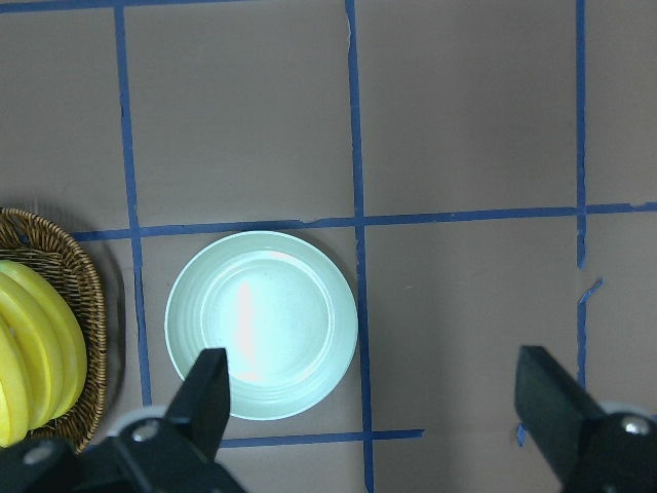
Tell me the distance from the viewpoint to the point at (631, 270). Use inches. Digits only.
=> 20.6
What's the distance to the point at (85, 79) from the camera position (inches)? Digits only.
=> 19.6
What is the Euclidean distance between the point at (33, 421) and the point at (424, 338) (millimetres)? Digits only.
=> 389
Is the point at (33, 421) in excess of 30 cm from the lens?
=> Yep.
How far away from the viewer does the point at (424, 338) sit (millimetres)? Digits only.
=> 523
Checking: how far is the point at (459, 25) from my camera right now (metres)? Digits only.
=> 0.501
